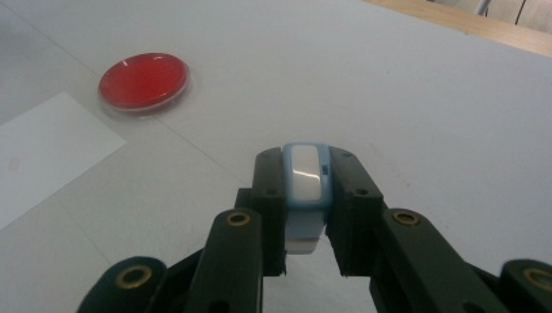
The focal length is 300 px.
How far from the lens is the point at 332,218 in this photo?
0.087 meters

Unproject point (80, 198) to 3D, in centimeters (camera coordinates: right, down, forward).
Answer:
(-13.5, 2.9, 20.3)

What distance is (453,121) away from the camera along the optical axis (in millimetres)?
240

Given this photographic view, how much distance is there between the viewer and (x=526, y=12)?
1618 mm

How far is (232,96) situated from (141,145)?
3.43 inches

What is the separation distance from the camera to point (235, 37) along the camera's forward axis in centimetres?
32.8

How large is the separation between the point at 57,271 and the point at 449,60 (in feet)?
1.188

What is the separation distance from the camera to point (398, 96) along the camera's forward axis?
259mm

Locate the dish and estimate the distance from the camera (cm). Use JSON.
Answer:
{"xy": [144, 81], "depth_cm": 26.2}

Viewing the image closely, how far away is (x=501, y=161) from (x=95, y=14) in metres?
0.463

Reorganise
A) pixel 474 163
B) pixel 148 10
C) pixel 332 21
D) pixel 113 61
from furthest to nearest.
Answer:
pixel 148 10 → pixel 332 21 → pixel 113 61 → pixel 474 163

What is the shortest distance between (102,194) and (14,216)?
5.6 cm

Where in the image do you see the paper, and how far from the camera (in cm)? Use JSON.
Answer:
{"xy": [38, 152], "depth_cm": 23.0}

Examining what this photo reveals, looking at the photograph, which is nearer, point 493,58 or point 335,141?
point 335,141

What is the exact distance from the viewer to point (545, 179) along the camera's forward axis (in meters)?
0.204

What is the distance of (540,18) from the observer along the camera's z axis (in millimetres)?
1580

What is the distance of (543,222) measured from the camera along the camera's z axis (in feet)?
0.603

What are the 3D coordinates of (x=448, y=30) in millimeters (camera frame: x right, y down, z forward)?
(193, -141, 326)

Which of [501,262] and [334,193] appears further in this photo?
[501,262]
